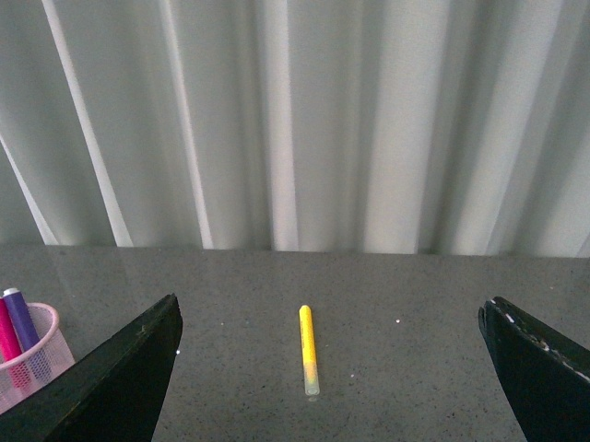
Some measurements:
The distance from the gripper fingertips to the cup is what? Tell me briefly. The cup sits 14.4 inches from the gripper's fingertips.
How far forward along the tool axis does the yellow marker sit relative to the gripper's fingertips? Use a full sentence. Along the gripper's pointing direction, the yellow marker lies ahead of the fingertips by 9.2 inches.
Teleop question: on the wrist feed, do I drive up or down to aim at the yellow marker? Use a full sentence. In the gripper's camera frame, the direction toward the yellow marker is down.
